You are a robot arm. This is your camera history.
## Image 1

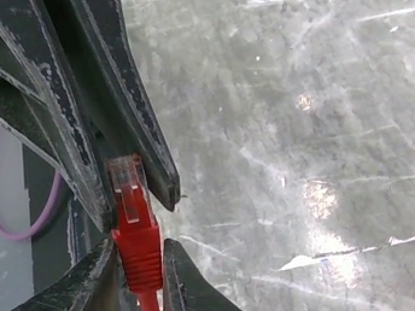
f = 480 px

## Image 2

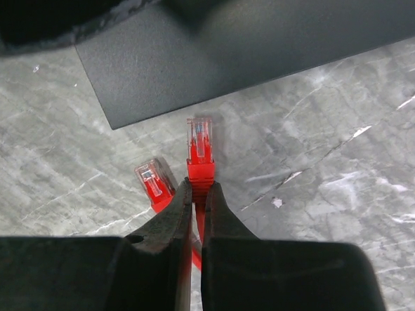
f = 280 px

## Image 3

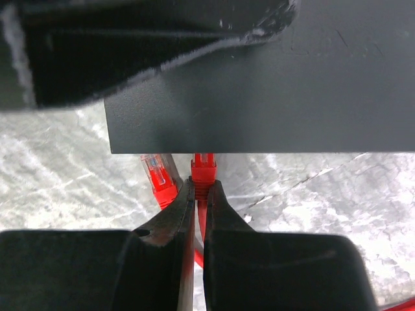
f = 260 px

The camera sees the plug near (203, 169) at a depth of 136 mm.
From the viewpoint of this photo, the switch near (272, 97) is 110 mm away.
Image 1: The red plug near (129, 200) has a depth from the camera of 127 mm.
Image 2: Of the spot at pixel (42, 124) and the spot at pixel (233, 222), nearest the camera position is the spot at pixel (233, 222).
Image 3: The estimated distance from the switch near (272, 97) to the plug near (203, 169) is 52 mm.
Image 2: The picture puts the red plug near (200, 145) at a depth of 135 mm.
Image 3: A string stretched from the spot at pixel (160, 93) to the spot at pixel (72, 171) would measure 79 mm.
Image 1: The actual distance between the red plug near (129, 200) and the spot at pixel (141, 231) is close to 10 mm.
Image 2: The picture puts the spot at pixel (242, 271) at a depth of 32 mm.
